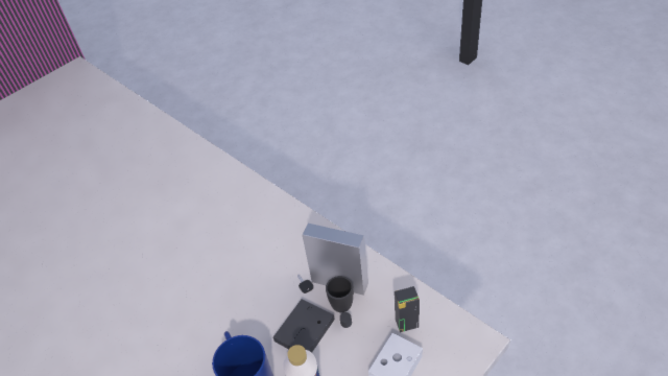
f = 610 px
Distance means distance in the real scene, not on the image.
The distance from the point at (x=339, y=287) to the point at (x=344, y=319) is 6.7 centimeters.
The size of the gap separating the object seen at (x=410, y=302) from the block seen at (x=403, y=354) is 2.1 centimeters.
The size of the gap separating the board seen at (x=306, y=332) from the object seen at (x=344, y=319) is 1.2 centimeters.
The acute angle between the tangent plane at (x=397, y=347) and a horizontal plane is 0 deg.
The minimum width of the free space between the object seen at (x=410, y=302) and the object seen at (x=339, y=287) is 8.2 centimeters.
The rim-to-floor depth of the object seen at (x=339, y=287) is 5.4 centimeters.
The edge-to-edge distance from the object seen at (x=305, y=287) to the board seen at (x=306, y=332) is 2.2 centimeters.
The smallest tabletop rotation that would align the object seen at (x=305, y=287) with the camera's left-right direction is 60 deg.
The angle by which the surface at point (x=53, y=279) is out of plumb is 90 deg.
